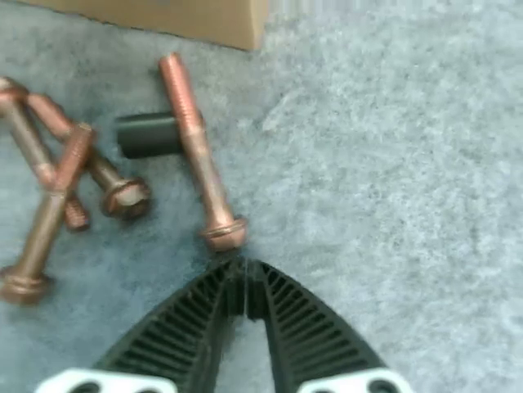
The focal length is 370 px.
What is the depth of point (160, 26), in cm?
16.2
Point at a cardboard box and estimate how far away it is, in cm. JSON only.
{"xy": [225, 22], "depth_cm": 14.7}
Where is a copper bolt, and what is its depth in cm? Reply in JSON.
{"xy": [224, 232], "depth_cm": 13.8}
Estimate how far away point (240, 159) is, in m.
0.156
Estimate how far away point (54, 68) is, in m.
0.171
